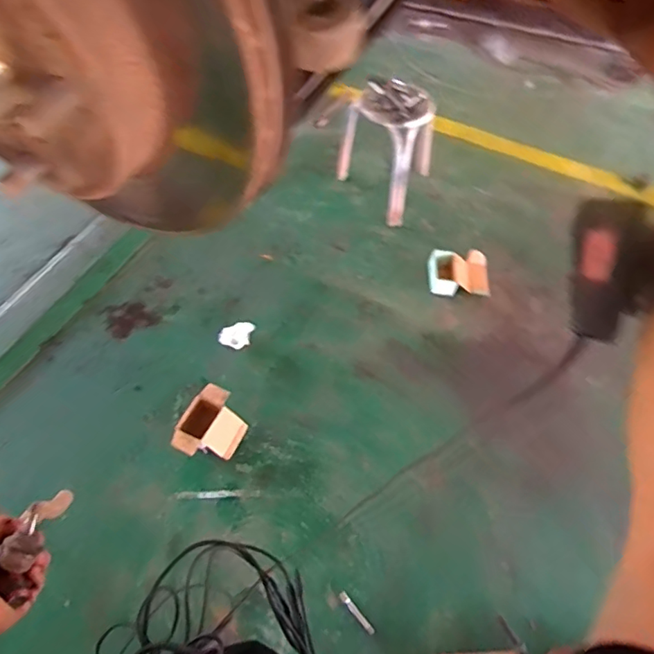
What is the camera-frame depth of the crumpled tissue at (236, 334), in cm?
183.7
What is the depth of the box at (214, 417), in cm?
161.2
